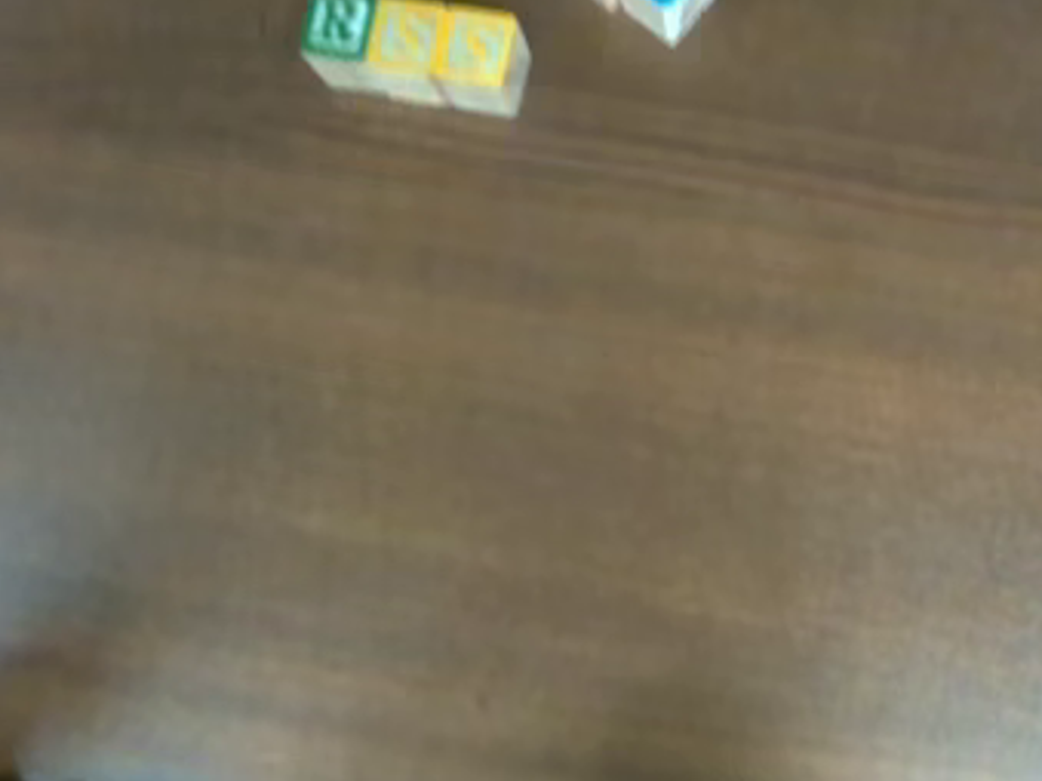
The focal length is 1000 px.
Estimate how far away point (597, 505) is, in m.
0.430
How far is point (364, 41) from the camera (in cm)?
42.3
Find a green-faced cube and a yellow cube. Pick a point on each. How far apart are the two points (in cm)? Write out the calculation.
Green-faced cube: pixel (339, 23), depth ≈ 42.5 cm
Yellow cube: pixel (484, 44), depth ≈ 41.5 cm
Offset in the image plane ≈ 6.4 cm
Depth offset = 42.5 - 41.5 = 1.0 cm
Straight-line distance = √(offset in the image plane² + depth offset²) = √(6.4² + 1.0²) = 6.5 cm
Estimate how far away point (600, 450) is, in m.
0.431
